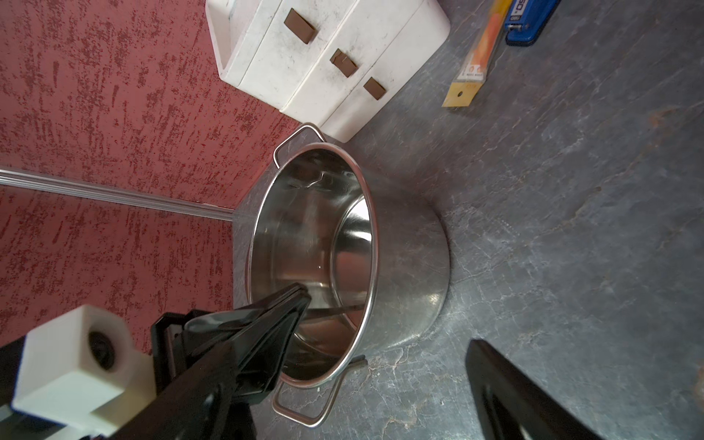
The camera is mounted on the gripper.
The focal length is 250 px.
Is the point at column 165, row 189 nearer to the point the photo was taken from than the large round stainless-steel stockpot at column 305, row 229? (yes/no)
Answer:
no
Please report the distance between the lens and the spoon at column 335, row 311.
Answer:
43.2 centimetres
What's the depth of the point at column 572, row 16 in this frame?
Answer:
27.7 centimetres
